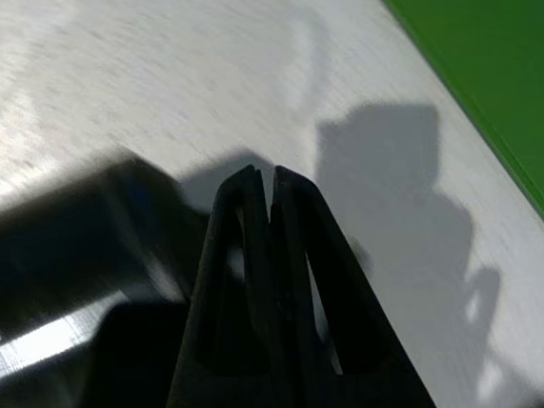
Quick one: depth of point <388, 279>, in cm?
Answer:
~36.0 centimeters
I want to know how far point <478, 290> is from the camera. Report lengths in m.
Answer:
~0.358 meters
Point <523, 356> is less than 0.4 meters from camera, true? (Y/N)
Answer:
Y
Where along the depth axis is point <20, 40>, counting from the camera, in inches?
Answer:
~13.3 inches
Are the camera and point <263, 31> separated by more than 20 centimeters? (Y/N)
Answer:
Y
